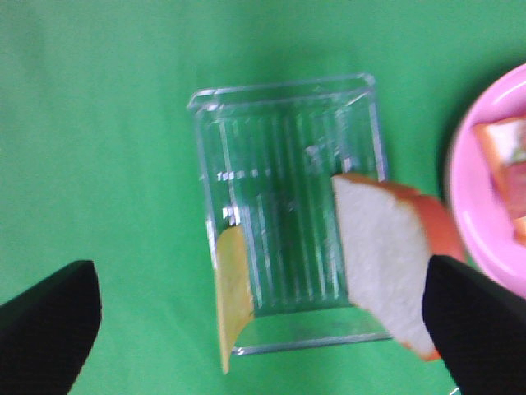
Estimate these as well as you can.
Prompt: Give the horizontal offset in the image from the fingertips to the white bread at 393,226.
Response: right by 3.2 in

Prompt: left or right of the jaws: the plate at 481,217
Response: right

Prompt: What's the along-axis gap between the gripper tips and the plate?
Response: 8.0 in

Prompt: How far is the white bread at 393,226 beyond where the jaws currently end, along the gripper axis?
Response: 4.5 in

